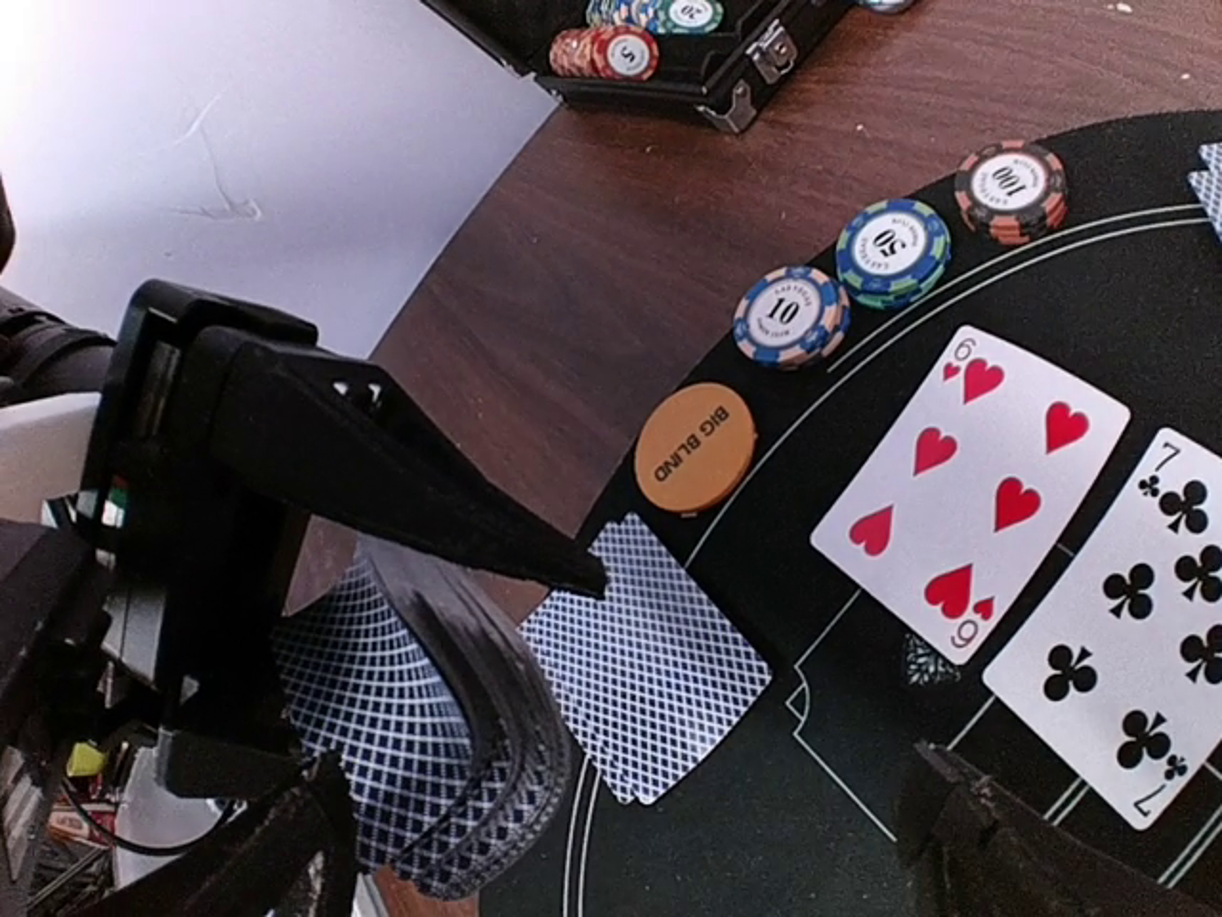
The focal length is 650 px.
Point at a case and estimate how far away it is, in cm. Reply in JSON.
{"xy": [718, 77], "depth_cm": 26.6}
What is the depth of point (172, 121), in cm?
34.6
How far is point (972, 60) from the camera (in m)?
0.217
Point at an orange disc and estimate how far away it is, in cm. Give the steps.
Pixel: (697, 440)
Opposite edges: (647, 496), (741, 402)
Size in the image = √((741 - 647)² + (496 - 402)²) = 133 px
Physical size ≈ 4.7 cm
Depth = focal length × physical size / size in the image = 650 × 4.7 / 133 = 23.0 cm
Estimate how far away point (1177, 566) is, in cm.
11.7
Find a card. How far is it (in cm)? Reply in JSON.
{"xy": [978, 478], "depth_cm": 16.2}
